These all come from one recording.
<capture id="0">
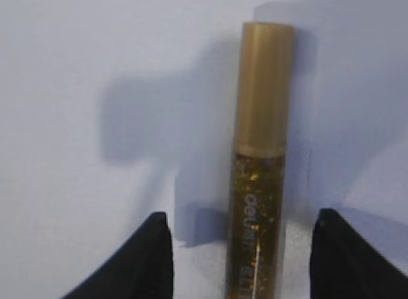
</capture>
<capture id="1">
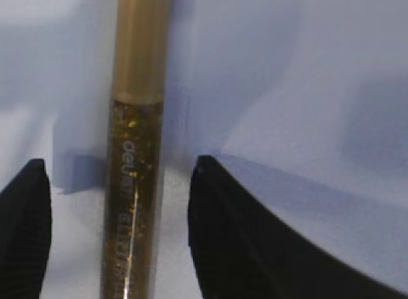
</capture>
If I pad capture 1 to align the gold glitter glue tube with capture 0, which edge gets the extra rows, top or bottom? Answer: top
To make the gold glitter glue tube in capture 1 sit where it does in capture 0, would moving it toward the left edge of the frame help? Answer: no
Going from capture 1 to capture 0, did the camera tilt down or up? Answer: up
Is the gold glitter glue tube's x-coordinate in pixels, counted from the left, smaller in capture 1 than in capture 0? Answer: yes
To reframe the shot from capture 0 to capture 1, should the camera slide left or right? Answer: right
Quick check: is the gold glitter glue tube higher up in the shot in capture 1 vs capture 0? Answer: yes
